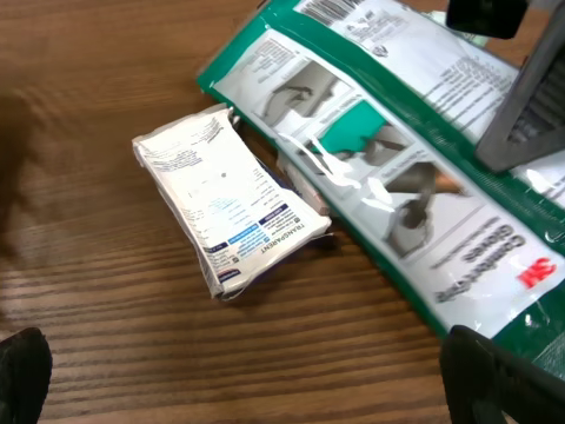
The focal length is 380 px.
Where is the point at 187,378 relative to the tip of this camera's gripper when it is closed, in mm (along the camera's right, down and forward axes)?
(-40, 53, 100)

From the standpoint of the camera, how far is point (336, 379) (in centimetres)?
20.1

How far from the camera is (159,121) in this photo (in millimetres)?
279

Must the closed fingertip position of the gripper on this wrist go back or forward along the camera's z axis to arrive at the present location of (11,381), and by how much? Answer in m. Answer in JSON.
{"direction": "back", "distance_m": 0.020}

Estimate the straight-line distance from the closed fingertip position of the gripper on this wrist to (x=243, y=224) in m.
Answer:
0.121

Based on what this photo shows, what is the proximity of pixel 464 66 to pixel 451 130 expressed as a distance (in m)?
0.044

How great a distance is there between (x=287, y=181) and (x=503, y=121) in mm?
123

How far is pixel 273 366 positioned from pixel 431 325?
0.084 m

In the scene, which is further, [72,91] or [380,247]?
[72,91]

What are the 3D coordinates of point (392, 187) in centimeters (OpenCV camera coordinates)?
(5.9, -1.3, 21.4)

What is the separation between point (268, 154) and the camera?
0.268 m

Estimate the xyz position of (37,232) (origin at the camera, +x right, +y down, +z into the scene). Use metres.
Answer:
(-0.155, 0.013, 0.227)

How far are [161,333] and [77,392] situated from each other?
5.0cm

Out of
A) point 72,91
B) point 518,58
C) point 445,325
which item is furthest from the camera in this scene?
point 518,58

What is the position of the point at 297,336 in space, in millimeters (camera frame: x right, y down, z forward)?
(8, 68, 210)

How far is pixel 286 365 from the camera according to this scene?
20.2cm

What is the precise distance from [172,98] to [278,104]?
99mm

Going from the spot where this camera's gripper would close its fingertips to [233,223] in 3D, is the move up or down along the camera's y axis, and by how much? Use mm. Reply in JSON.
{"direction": "up", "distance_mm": 28}

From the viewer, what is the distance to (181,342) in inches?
7.99

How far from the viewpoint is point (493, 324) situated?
186mm

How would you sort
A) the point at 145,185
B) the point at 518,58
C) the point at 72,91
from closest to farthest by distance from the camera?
the point at 145,185 < the point at 72,91 < the point at 518,58

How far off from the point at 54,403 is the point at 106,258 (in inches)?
3.16

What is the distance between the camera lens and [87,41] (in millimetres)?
320

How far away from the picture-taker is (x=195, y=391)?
191mm

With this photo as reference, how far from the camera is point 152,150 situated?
0.758 ft

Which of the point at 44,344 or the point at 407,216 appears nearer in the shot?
the point at 44,344

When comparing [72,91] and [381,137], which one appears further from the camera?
[72,91]
